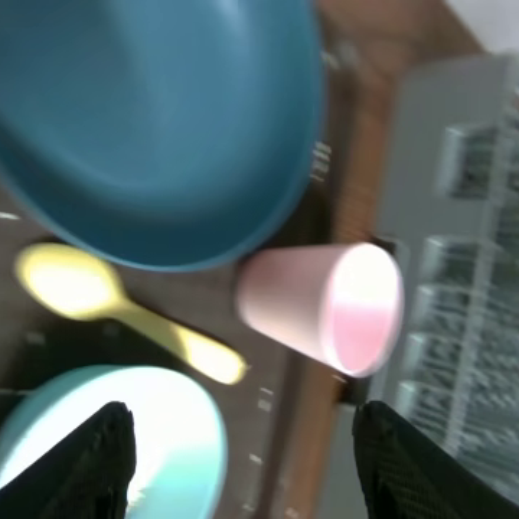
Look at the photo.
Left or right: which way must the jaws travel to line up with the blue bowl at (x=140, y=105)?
Left.
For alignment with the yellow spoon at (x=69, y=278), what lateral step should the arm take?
0.084 m to the left.
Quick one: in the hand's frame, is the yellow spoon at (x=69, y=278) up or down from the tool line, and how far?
0.038 m down.
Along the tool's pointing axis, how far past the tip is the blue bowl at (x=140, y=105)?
Roughly 0.197 m.
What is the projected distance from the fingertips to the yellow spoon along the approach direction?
Roughly 0.133 m.
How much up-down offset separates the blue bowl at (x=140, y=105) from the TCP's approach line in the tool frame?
0.035 m up.
